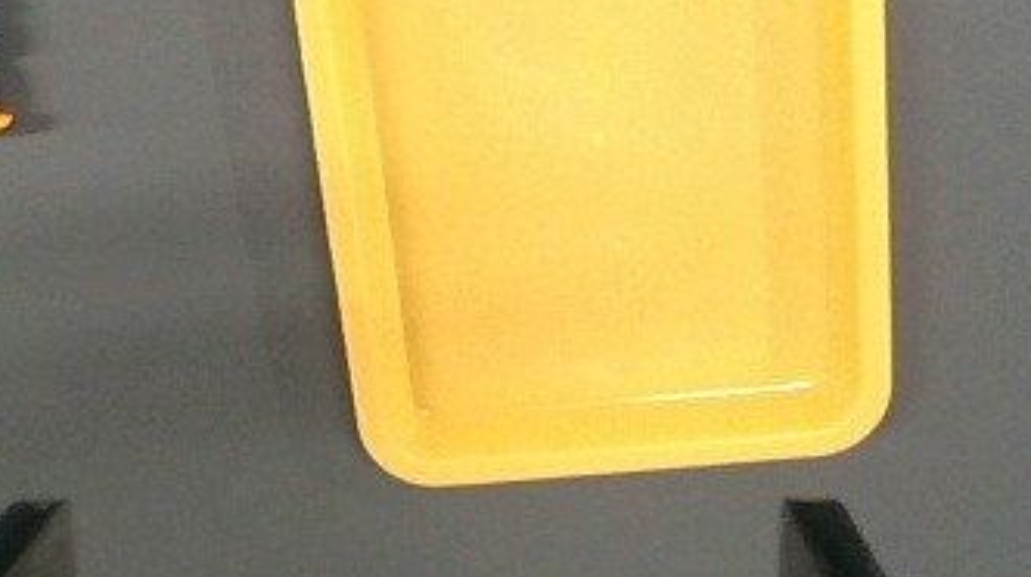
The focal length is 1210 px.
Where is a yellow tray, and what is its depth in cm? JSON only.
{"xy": [588, 7], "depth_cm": 57.3}
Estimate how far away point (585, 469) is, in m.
0.617
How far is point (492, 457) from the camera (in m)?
0.617
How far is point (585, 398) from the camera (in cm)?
62.8
